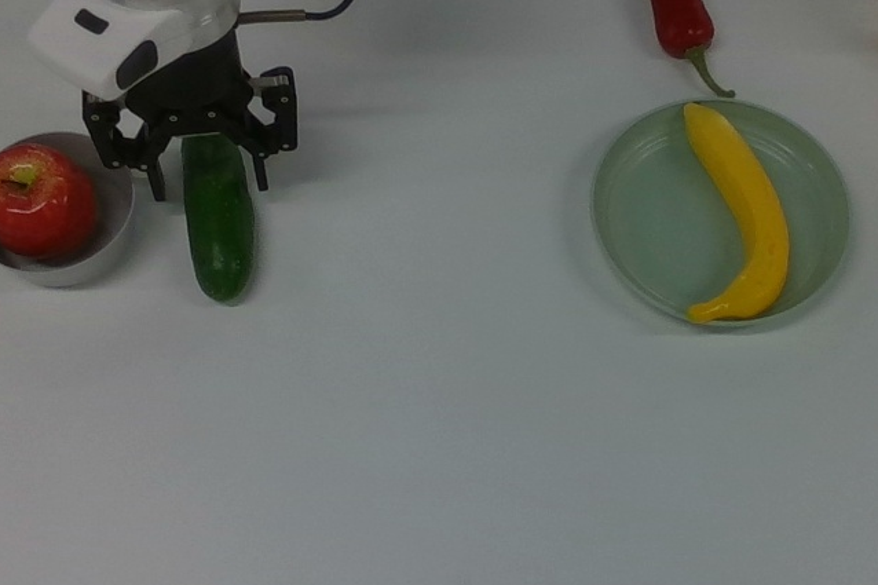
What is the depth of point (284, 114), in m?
0.86
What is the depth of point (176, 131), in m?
0.85
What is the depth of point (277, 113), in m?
0.85
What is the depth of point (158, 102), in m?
0.80
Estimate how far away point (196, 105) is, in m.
0.80
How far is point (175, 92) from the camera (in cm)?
78.6
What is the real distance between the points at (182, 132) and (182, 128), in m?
0.004
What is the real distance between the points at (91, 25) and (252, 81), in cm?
14.2
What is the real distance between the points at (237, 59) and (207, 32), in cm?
6.2
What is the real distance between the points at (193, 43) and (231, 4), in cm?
3.4
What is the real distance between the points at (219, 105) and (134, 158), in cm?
8.4
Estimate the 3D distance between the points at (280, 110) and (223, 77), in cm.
6.3
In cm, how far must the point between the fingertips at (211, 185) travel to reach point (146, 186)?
4.7
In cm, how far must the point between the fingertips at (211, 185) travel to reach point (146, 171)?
5.3
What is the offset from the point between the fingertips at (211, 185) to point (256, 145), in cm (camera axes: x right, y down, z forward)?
4.4, -2.4, -4.4
